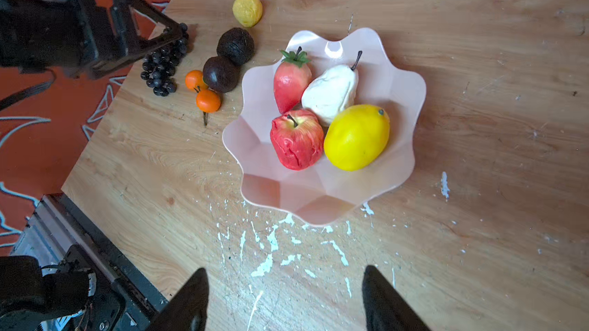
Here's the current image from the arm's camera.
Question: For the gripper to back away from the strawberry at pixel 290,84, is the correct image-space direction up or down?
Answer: Down.

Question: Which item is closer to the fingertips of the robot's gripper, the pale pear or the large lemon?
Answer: The large lemon.

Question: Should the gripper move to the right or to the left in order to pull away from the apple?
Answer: Left.

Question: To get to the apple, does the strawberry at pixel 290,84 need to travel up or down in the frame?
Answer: Down.

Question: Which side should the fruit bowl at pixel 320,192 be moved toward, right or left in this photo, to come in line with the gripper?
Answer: Left.

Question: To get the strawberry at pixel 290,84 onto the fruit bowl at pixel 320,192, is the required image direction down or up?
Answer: Down.

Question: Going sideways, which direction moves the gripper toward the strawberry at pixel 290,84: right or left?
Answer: Right.

